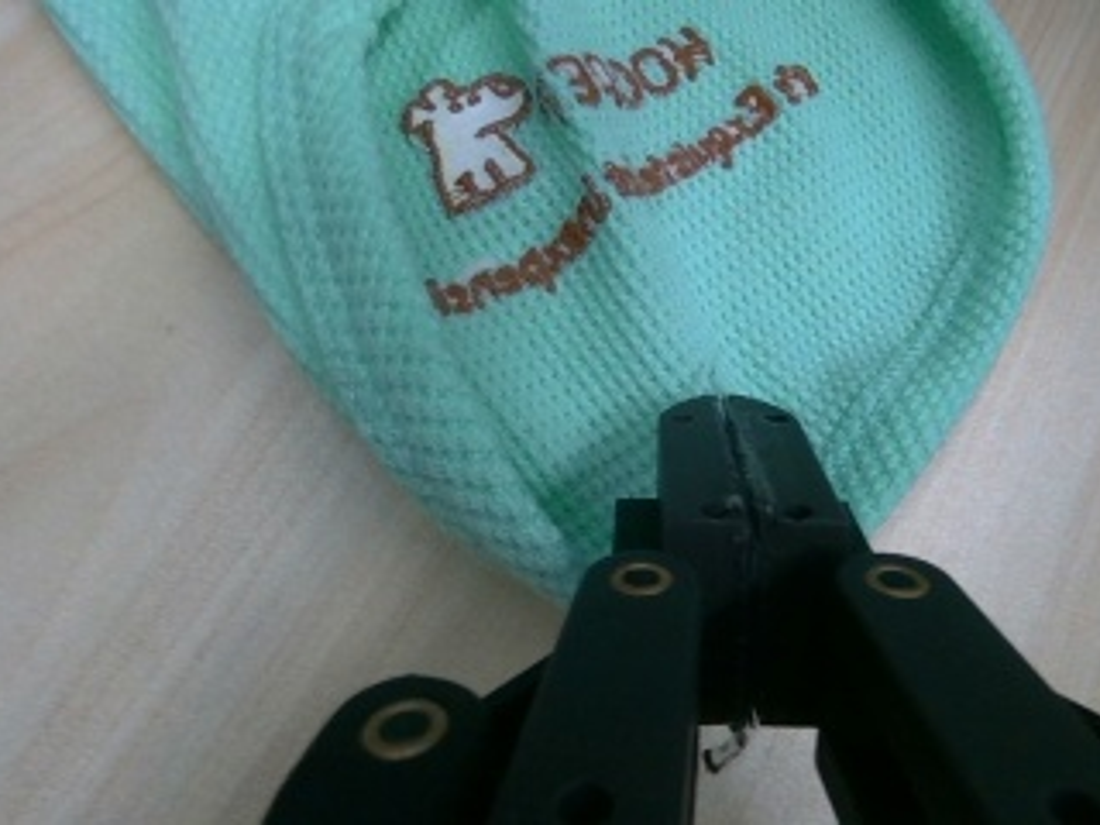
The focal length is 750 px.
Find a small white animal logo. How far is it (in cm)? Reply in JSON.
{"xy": [465, 142], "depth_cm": 12.0}
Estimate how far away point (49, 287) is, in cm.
10.5
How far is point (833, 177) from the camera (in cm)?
13.2
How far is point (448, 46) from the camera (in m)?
0.125
